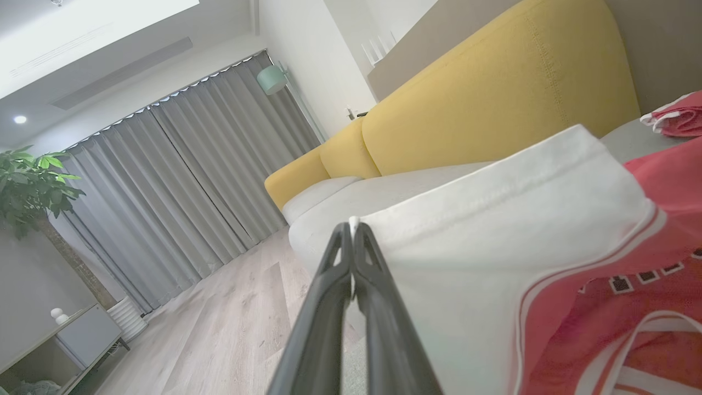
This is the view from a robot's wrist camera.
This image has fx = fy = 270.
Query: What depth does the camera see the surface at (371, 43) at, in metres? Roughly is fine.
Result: 1.73 m
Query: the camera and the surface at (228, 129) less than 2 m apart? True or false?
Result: False
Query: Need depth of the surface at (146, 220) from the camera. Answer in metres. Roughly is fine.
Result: 3.01 m
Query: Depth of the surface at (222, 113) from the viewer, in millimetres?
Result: 3182 mm
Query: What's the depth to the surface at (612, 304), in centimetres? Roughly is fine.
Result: 19 cm
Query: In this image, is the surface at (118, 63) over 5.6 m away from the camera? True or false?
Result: False
